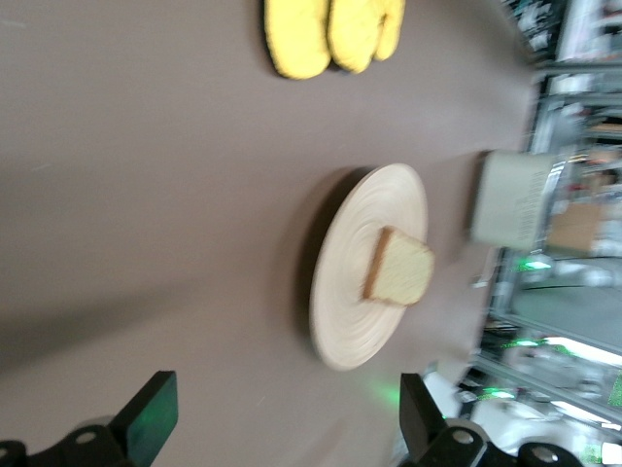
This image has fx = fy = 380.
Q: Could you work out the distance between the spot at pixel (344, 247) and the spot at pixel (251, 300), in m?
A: Approx. 0.137 meters
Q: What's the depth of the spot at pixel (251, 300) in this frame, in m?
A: Approx. 0.399 meters
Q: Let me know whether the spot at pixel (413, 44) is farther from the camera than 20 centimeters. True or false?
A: True
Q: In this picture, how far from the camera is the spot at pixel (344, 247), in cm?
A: Approx. 46.9 centimeters
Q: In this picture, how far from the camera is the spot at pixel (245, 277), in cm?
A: Approx. 38.4 centimeters
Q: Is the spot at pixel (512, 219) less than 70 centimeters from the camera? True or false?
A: False
